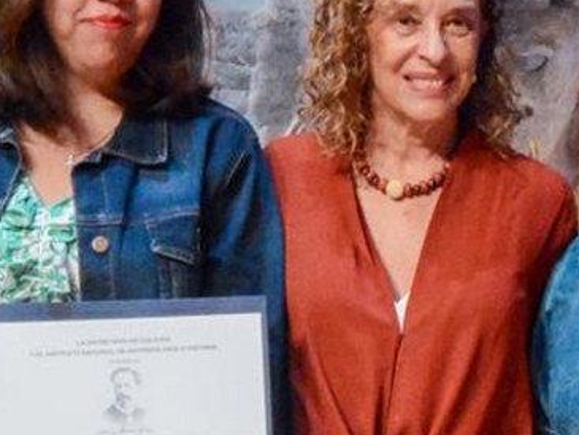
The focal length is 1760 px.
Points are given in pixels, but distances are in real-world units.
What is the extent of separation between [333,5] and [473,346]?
20.2 inches

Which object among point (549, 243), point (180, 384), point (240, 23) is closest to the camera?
point (180, 384)

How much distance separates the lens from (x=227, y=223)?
91.7 inches

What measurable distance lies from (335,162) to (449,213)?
0.18m

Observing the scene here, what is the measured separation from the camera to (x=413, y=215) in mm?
2419

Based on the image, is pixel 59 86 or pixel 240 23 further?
pixel 240 23

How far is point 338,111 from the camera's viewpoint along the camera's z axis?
2437 millimetres

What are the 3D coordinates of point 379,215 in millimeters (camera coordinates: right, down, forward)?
(124, -3, 2420)

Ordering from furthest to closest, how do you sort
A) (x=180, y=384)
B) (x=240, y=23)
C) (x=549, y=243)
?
(x=240, y=23)
(x=549, y=243)
(x=180, y=384)

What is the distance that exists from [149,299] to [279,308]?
228 mm

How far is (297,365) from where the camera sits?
2360 mm

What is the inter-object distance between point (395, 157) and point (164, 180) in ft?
1.19

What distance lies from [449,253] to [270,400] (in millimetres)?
378

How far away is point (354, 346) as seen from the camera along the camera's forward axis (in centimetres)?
233

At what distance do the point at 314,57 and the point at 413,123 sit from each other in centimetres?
17

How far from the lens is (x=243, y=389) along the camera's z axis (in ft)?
6.87

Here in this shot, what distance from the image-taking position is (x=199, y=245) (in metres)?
2.28

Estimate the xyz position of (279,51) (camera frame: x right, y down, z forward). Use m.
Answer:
(-0.02, -0.33, 3.56)

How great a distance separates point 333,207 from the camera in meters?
2.39

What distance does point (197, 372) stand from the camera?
2086 millimetres

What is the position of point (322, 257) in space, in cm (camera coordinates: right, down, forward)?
(4, 5, 237)
